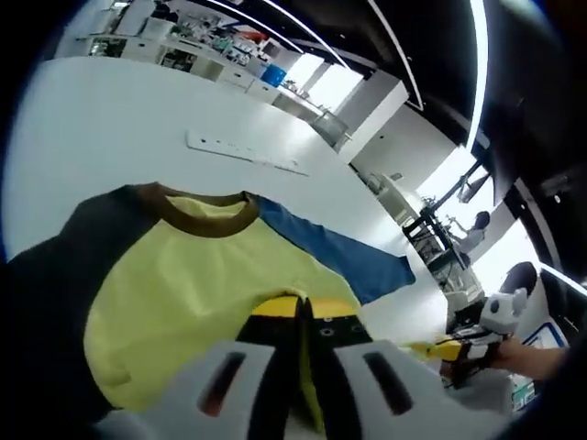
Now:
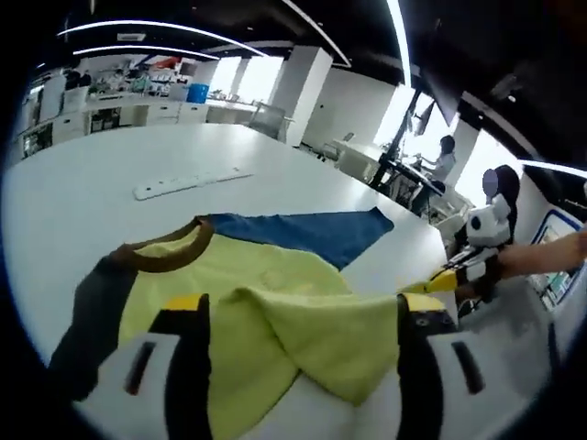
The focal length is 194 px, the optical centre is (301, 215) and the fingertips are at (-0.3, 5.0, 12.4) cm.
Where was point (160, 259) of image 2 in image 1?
[191, 219]
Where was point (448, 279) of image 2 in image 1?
[451, 349]
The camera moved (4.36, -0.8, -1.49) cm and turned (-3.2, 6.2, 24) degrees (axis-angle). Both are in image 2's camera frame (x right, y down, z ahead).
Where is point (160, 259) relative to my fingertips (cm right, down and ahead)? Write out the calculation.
Same point in image 1: (191, 219)
Lens distortion: too large to triangulate
Depth by eye ≈ 17.5 cm
Right of the camera ≈ -16.2 cm
Down from the camera ≈ 5.2 cm
From the fingertips = (right, down, depth) - fingertips = (-16.2, 5.2, 17.5) - (-0.3, 5.0, 12.4) = (-15.9, 0.2, 5.1) cm
Between the fingers? no
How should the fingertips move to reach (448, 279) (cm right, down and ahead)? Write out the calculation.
Same point in image 1: (451, 349)
Lens distortion: too large to triangulate
Depth by eye ≈ 22.7 cm
Right of the camera ≈ 22.9 cm
Down from the camera ≈ 10.1 cm
From the fingertips = (right, down, depth) - fingertips = (22.9, 10.1, 22.7) - (-0.3, 5.0, 12.4) = (23.2, 5.1, 10.3) cm
Between the fingers? no
